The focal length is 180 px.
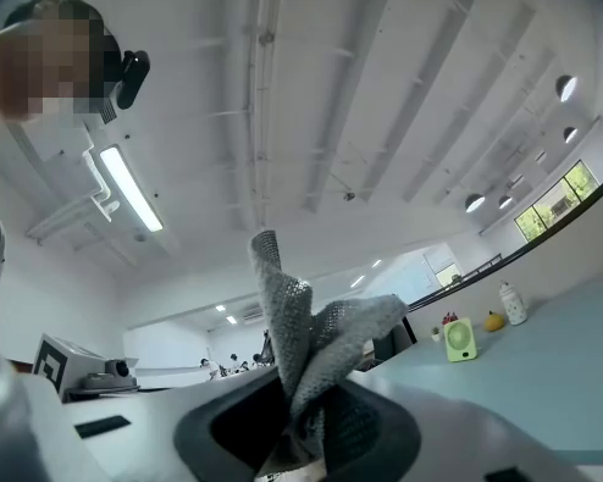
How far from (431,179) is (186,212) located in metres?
5.45

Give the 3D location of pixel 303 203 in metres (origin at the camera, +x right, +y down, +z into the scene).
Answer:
(0.037, -0.782, 3.800)

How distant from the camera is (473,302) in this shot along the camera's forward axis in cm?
76.3

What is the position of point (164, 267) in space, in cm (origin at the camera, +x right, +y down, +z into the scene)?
(-248.3, 40.8, 285.7)

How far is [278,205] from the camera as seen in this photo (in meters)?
3.55

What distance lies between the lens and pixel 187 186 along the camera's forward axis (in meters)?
2.39

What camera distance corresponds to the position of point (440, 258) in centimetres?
471.7

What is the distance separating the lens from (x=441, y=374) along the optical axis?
45.8 centimetres

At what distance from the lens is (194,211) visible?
276.6 centimetres

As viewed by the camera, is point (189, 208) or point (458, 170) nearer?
point (189, 208)

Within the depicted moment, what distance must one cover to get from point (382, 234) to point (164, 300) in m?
4.51

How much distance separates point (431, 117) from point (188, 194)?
4475mm

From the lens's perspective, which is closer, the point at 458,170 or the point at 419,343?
the point at 419,343

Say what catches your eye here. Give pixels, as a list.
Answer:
- grey knitted cloth (300, 321)

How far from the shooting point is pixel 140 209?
5.283 feet

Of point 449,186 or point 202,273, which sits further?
point 449,186

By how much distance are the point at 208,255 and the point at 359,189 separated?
3460mm

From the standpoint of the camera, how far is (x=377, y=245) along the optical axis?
3.78 m
